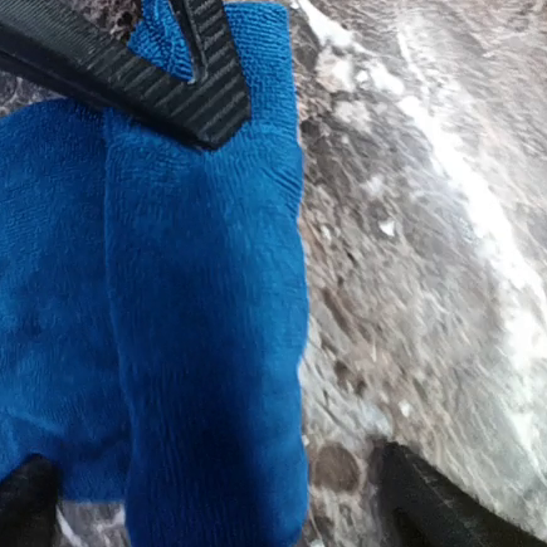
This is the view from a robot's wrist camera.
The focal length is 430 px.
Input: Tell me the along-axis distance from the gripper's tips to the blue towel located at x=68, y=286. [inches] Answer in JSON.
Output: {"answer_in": 1.5}
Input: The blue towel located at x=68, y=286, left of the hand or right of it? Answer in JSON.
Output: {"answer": "left"}
